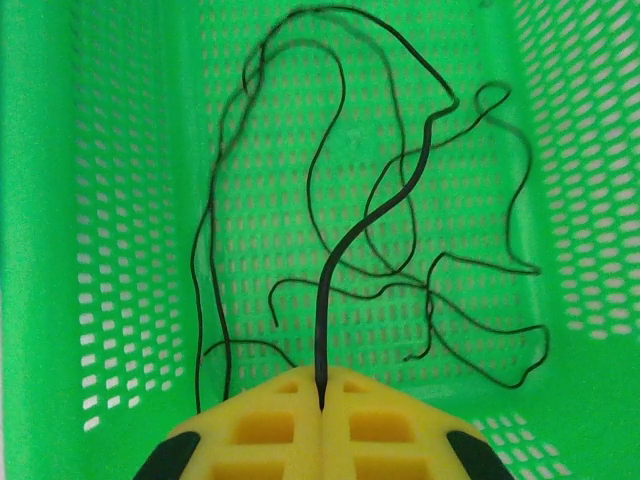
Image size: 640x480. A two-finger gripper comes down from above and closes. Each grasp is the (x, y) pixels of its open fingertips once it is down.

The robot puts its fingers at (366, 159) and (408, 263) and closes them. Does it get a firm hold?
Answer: Yes

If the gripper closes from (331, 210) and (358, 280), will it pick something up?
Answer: Yes

